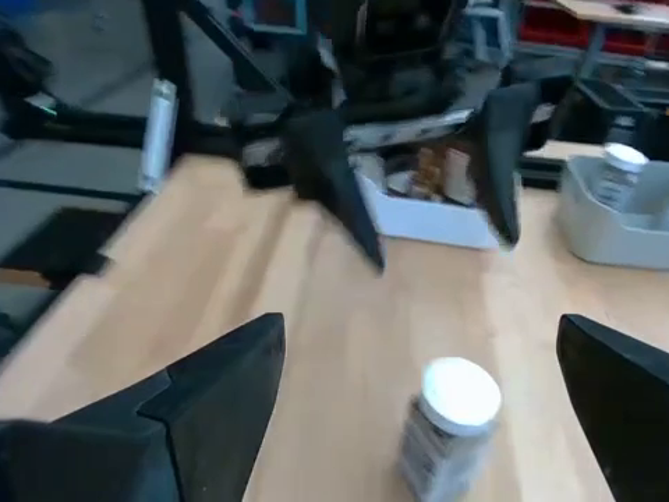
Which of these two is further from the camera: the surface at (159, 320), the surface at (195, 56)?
The surface at (195, 56).
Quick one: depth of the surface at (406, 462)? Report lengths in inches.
12.1 in.
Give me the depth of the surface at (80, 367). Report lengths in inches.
15.6 in.
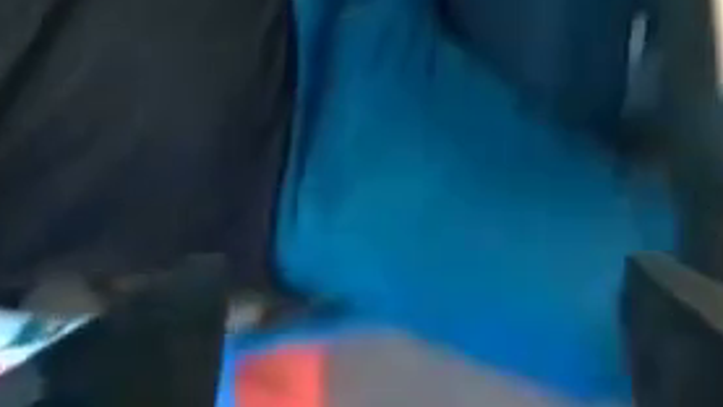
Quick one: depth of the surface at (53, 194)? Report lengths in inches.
16.8 in.
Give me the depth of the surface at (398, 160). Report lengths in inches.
16.9 in.
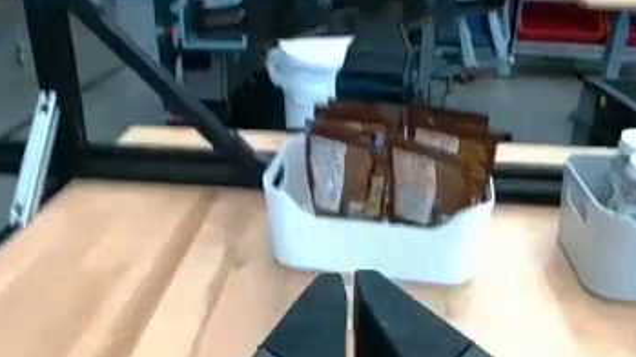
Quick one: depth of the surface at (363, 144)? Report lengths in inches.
20.0 in.
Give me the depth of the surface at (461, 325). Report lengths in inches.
18.3 in.
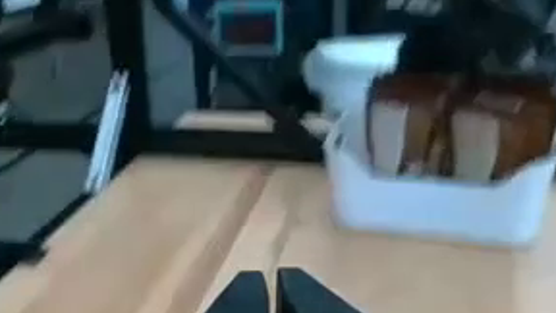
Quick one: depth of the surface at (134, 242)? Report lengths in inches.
22.8 in.
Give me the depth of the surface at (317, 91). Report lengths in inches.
104.5 in.
